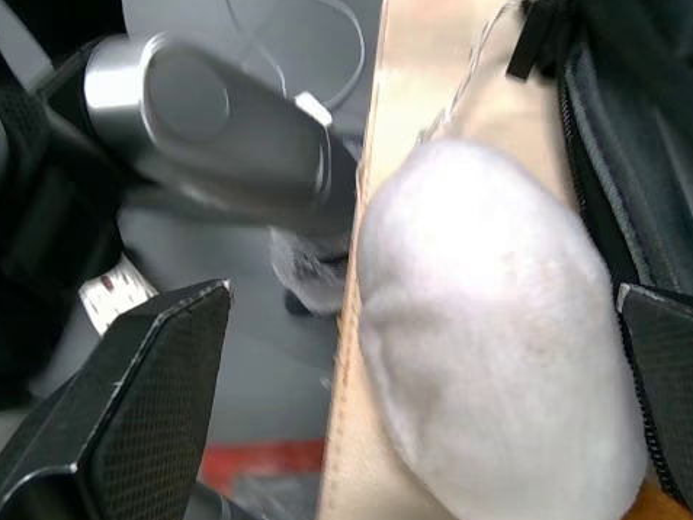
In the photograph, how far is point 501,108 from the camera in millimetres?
190

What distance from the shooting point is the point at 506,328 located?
0.093 m

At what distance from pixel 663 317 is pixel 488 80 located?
134 mm

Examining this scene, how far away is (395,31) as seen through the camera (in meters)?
0.216

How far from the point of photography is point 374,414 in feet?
0.488

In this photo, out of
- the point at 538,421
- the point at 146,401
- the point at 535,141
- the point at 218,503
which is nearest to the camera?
the point at 146,401

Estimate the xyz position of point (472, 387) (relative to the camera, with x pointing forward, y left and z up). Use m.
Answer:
(0.095, -0.021, -0.021)

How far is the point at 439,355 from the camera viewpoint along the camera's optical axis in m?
0.096

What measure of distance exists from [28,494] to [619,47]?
156mm

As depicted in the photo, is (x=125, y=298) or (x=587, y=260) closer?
(x=587, y=260)

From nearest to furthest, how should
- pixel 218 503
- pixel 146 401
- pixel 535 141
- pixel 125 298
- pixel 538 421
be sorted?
1. pixel 146 401
2. pixel 538 421
3. pixel 535 141
4. pixel 218 503
5. pixel 125 298

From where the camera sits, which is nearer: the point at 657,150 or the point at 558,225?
the point at 558,225

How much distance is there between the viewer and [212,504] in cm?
31.0

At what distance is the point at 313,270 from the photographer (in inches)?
25.41

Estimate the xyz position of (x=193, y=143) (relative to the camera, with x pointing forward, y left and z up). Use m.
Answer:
(0.334, 0.088, 0.068)

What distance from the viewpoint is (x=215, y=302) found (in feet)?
0.312

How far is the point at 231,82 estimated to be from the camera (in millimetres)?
355

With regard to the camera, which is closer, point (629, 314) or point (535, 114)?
point (629, 314)

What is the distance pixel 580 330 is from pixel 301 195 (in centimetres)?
35.9

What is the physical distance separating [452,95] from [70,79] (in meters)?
0.221

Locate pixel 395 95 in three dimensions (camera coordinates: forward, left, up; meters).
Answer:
(0.201, -0.018, 0.058)

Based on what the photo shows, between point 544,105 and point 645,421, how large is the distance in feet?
0.415

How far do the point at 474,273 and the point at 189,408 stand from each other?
0.157ft
